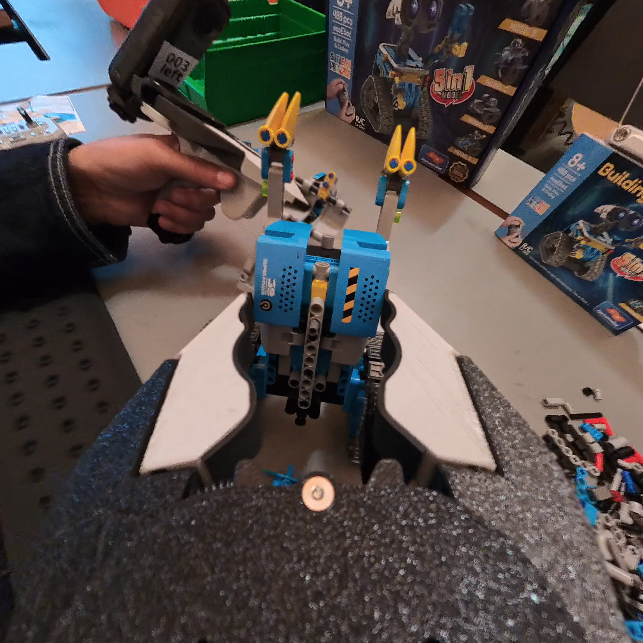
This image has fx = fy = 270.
**camera to the spot at pixel (290, 287) distance pls
[inches] No need to be exact.**
around 5in

**How far off is the spot at pixel (593, 0) from whoever took this picture? [inches] No need to be exact.**
around 43in

**Which is farther away in this picture, the spot at pixel (243, 352) or the spot at pixel (80, 186)?**
the spot at pixel (80, 186)

**At what distance from the camera does the spot at pixel (636, 266) appear? [inches] No need to be exact.**
around 11in

**I want to know how far the spot at pixel (201, 129) is from the camera. [inches] No need to be exact.**
around 8in

**What's the camera depth reading for the spot at pixel (637, 498)? [inches] No need to be exact.**
around 9in

**how far apart the spot at pixel (636, 266) and the spot at pixel (290, 287)
[inches] No need to be exact.**
around 15in

